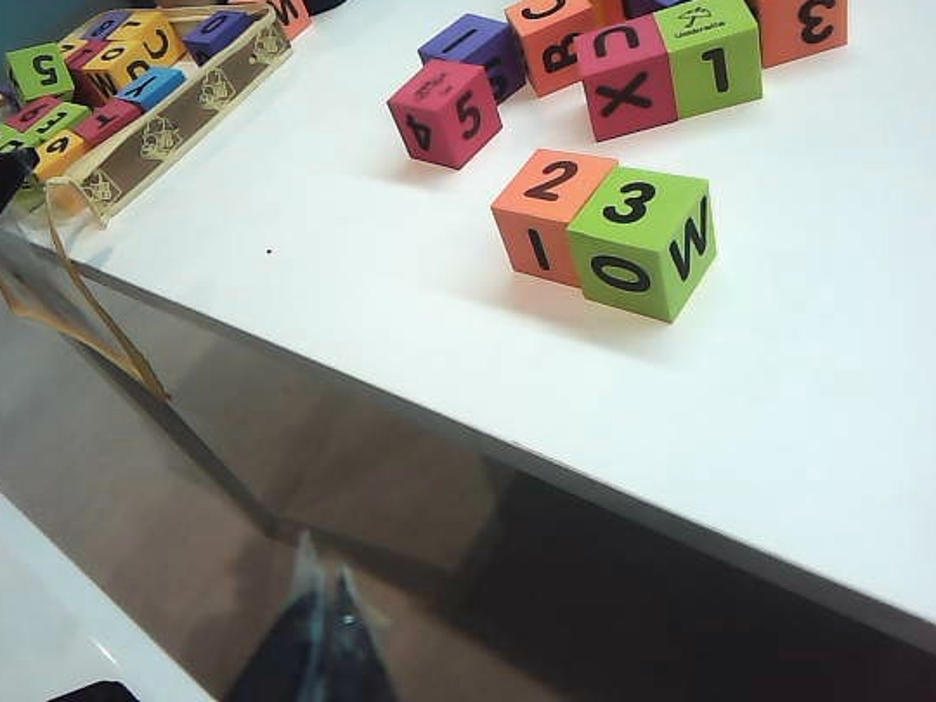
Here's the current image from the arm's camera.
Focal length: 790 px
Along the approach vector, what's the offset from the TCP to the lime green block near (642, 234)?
26.3 centimeters.
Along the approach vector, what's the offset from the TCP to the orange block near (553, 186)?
31.7 centimeters.
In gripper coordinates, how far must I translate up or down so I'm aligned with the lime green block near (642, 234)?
Down: 9.0 centimeters.
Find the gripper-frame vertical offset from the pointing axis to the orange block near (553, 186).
Down: 9.0 centimeters.
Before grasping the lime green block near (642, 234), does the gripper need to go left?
No.
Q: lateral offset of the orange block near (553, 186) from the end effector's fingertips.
Right: 8.3 centimeters.
